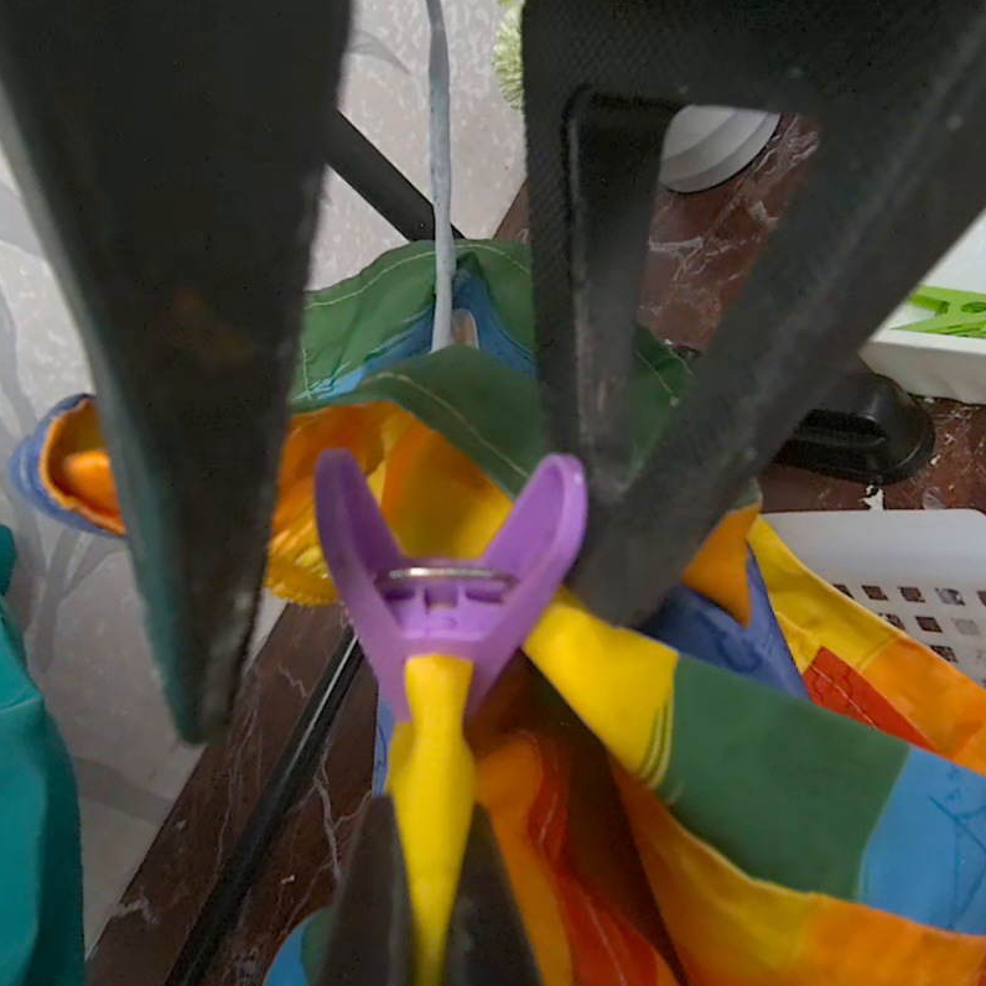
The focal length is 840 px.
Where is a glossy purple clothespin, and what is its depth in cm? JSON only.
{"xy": [430, 608], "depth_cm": 9.8}
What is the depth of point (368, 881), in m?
0.080
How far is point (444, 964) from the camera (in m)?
0.072
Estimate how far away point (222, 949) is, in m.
0.499
